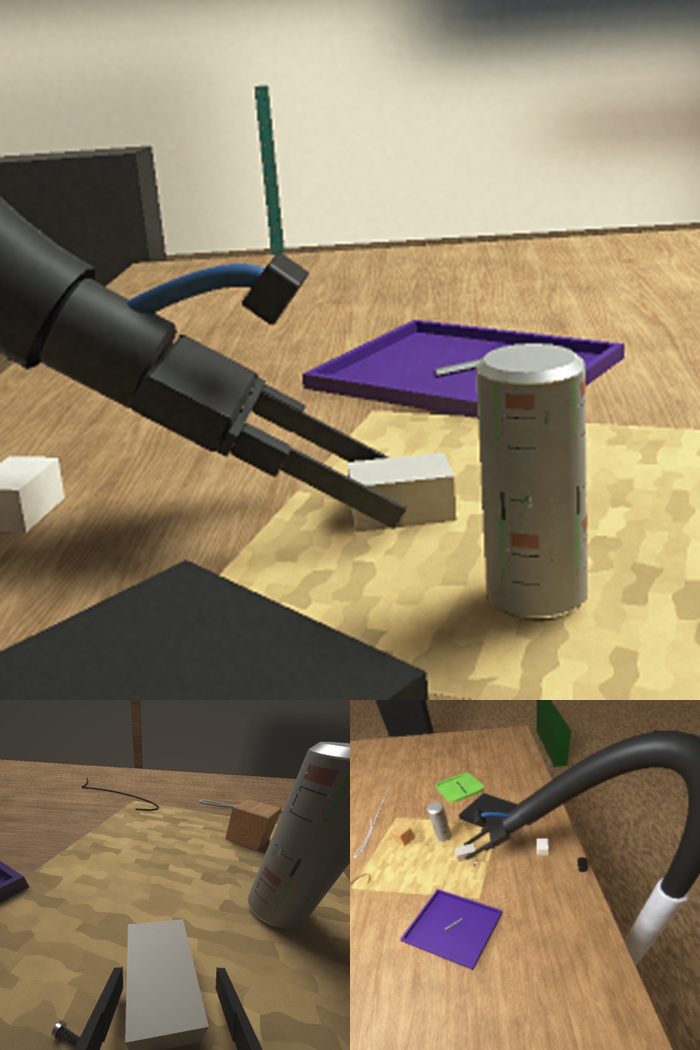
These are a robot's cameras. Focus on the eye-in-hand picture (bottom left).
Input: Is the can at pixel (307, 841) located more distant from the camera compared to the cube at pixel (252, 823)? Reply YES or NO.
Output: NO.
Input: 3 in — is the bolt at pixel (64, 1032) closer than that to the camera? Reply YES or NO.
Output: NO.
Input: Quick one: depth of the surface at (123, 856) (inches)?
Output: I'd say 9.7 in.
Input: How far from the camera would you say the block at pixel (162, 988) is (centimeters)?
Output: About 10.3 cm from the camera.
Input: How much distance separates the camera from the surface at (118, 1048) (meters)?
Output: Roughly 0.106 m from the viewpoint.
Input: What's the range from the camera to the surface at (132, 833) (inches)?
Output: It's 11.6 in away.
